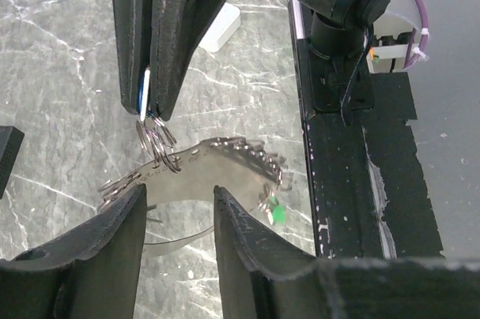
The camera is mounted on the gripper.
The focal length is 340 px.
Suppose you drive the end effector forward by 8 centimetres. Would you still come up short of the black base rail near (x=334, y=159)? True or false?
True
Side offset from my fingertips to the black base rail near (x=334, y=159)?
Right: 16.5 centimetres
